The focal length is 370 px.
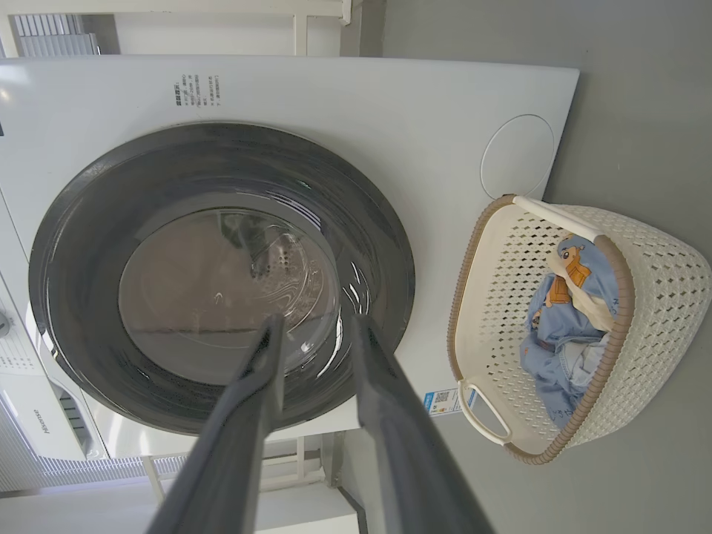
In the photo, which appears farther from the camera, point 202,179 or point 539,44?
point 539,44

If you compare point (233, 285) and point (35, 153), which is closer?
point (35, 153)

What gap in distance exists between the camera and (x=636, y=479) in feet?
1.479

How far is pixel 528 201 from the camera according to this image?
0.407 m

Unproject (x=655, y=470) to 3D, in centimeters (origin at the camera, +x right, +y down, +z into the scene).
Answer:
(32.4, 22.1, 42.8)

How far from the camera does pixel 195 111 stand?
1.160ft

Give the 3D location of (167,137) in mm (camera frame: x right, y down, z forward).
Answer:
(-172, -119, 318)

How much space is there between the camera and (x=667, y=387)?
410 millimetres

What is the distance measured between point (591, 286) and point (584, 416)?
13.3 cm

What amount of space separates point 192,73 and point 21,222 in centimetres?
24.7

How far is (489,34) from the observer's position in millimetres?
648

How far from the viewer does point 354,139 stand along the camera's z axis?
41.6 centimetres

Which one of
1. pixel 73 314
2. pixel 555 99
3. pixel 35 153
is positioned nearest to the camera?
pixel 35 153

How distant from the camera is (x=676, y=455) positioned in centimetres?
40.5

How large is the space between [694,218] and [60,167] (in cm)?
62.5

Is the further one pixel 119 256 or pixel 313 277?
pixel 313 277

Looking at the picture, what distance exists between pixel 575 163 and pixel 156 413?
0.655 meters

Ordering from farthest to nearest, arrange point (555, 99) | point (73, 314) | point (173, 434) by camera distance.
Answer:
point (173, 434)
point (555, 99)
point (73, 314)

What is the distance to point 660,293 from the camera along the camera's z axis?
334mm

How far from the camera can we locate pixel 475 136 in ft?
1.505

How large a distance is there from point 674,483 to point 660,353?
0.540 feet

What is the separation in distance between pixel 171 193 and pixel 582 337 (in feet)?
1.625

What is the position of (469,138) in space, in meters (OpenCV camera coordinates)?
(0.133, -0.153, 0.457)
